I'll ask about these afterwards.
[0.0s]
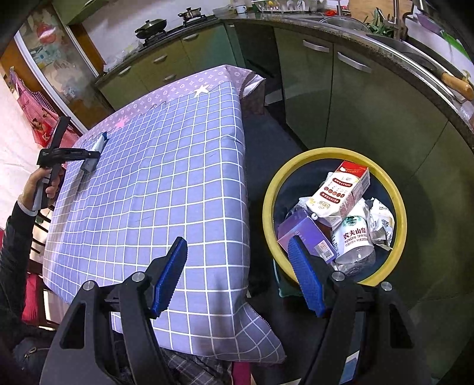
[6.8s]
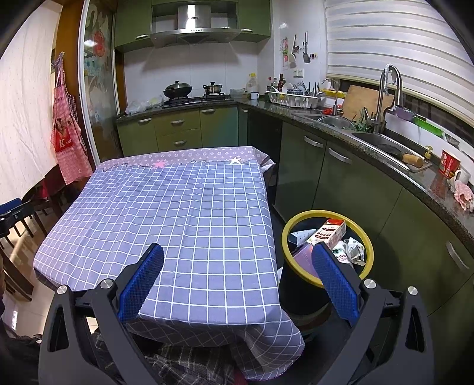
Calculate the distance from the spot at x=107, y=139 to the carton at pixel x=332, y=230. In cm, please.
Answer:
173 cm
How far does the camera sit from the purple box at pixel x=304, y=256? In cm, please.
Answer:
34 cm
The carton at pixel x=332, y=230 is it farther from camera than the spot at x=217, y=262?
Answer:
Yep
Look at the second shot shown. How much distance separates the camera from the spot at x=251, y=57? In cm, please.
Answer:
188 cm
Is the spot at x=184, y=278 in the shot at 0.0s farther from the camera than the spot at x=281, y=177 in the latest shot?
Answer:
Nope
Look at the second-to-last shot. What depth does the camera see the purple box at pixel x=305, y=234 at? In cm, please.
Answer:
22 cm
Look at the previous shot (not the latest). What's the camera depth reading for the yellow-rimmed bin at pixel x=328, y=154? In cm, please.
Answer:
27 cm
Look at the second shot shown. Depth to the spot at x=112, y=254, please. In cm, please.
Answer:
28 cm
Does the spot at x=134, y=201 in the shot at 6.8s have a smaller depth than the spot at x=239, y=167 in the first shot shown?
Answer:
Nope
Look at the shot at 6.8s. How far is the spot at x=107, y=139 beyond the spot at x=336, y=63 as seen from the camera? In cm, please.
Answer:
24 cm
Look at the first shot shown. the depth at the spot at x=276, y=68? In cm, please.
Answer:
80 cm
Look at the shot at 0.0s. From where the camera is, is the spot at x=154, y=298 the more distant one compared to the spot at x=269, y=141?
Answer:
Nope
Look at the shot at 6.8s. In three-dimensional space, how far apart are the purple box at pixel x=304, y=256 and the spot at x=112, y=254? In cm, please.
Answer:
38 cm
